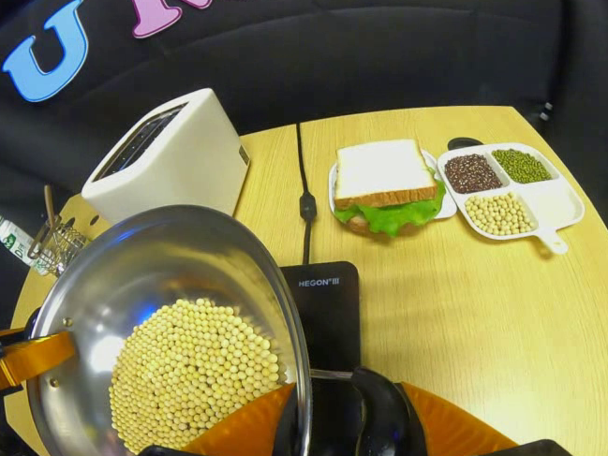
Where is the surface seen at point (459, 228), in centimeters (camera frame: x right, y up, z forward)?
(15.1, 0.3, 26.9)

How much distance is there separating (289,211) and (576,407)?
1.240 ft

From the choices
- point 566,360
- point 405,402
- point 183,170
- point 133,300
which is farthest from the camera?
point 183,170

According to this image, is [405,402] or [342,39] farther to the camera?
[342,39]

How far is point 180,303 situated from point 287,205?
194 mm

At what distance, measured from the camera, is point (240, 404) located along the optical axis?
0.519ft

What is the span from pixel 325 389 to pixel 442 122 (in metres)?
0.445

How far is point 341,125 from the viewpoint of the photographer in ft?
1.562

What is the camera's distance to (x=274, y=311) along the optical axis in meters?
0.169

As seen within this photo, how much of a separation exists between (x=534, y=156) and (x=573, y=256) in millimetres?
158

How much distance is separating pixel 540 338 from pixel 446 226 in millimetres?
153

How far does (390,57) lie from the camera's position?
507mm

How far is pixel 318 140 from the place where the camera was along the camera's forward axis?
45.7cm

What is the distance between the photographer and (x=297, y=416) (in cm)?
9.8

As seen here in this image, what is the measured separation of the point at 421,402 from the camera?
97mm

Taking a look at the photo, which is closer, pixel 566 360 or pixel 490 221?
pixel 566 360

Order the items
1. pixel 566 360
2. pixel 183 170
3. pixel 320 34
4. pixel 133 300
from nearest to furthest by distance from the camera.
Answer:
pixel 566 360 < pixel 133 300 < pixel 183 170 < pixel 320 34

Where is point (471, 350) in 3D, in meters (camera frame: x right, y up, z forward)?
(0.127, -0.106, 0.188)

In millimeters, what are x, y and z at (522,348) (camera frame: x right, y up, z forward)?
(168, -104, 172)

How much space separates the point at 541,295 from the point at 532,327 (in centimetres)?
3.6

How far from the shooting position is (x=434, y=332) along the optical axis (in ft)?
0.686

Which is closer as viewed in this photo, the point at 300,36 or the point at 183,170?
the point at 183,170

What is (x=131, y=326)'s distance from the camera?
0.228 m
